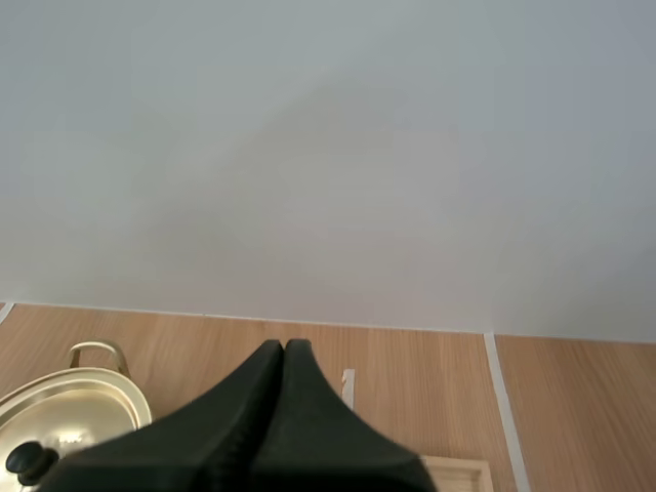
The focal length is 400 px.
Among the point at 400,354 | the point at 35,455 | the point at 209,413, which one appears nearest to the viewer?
the point at 209,413

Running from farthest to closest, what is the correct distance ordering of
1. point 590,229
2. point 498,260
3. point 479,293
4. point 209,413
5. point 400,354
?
point 400,354 → point 479,293 → point 498,260 → point 590,229 → point 209,413

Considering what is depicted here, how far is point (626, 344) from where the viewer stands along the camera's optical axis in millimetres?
461

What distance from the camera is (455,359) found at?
1.491ft

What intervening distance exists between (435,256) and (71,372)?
365mm

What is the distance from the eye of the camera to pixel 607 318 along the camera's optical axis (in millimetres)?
439

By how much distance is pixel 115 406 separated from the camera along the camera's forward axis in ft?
1.161

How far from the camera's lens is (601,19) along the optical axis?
238 mm

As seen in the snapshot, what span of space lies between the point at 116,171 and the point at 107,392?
20.1 centimetres

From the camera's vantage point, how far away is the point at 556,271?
395mm

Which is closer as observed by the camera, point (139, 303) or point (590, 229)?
point (590, 229)

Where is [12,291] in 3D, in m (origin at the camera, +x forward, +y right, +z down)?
(0.510, -0.412, 0.054)

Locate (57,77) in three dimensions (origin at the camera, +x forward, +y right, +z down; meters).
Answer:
(0.293, -0.203, -0.129)

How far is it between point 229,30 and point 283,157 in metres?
0.101

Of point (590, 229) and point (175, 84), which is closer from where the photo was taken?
point (175, 84)

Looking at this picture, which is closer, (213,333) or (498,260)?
(498,260)

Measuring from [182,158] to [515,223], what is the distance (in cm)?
29.7

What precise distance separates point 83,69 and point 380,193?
9.68 inches

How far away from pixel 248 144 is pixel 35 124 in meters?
0.178

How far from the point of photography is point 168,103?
301mm

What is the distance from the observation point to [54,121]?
32.0cm

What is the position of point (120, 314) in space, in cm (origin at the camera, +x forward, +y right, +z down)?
(51.1, -27.2, 8.3)

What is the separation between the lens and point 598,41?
24.6 centimetres
